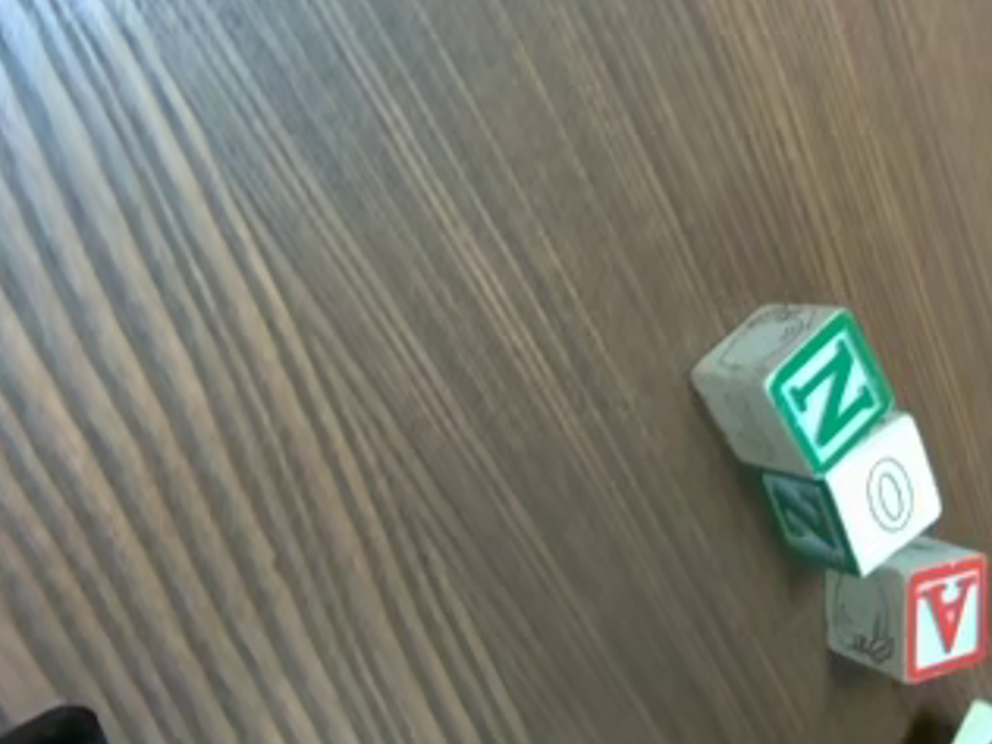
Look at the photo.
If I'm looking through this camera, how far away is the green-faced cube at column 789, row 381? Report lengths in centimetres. 22.8 cm
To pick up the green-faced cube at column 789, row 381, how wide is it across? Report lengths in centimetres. 4.1 cm
